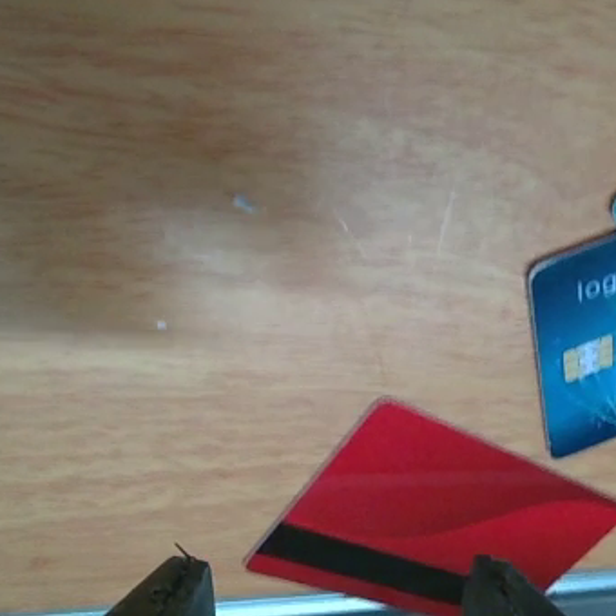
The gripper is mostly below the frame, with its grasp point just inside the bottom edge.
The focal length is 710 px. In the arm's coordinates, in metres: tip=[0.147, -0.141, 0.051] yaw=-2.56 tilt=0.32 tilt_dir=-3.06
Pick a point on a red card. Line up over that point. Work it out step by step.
Red card: at (413, 497)
Where the gripper would land: (272, 394)
Offset right in the image ≈ 0.029 m
Offset up in the image ≈ -0.034 m
Image right, in the arm's axes = (cos(yaw), sin(yaw)) = (cos(-2.56), sin(-2.56)) = (-0.836, -0.549)
Image up, in the arm's axes = (-sin(yaw), cos(yaw)) = (0.549, -0.836)
Move = offset right · image right + offset up · image up = 0.029 · (-0.836, -0.549) + (-0.034) · (0.549, -0.836) = (-0.043, 0.013) m
Goal = tip + move = (0.147, -0.141) + (-0.043, 0.013) = (0.104, -0.128) m
Length of the move = √((-0.043)² + 0.013²) = 0.045 m
Already lined up (within 0.02 m)? 0.045 ≥ 0.02, so no
